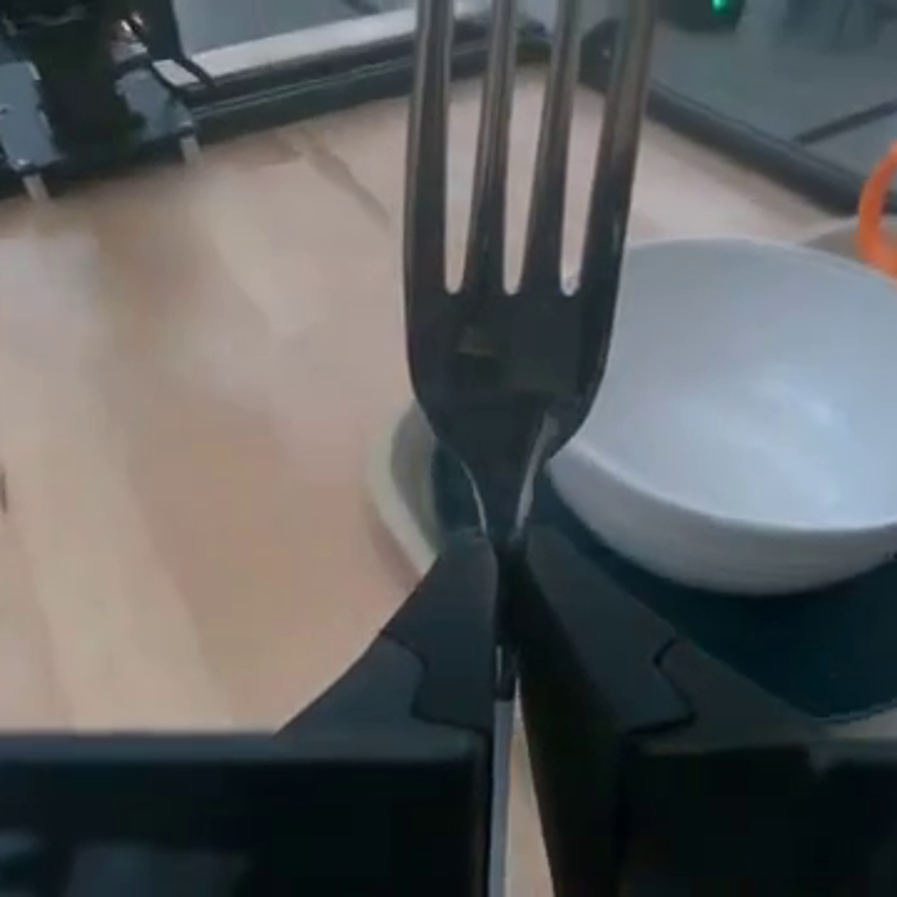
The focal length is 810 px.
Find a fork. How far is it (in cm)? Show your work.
Pixel: (507, 347)
Edges: (406, 304), (610, 318)
Size in the image = √((610 - 406)² + (318 - 304)²) = 204 px
Physical size ≈ 2.7 cm
Depth = focal length × physical size / size in the image = 810 × 2.7 / 204 = 10.7 cm
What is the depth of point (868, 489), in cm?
26.8
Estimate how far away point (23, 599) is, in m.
0.304
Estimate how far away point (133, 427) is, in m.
0.369
